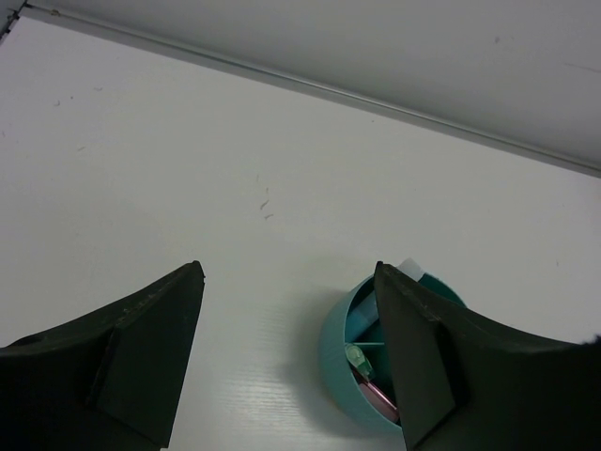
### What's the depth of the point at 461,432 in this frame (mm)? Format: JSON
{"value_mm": 73}

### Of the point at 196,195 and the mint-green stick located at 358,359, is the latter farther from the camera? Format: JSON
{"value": false}

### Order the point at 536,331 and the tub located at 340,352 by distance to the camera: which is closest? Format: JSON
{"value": "tub located at 340,352"}

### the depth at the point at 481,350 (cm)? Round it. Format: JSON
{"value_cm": 6}

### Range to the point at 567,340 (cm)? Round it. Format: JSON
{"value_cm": 51}

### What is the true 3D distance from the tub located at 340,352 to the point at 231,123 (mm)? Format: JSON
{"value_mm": 340}

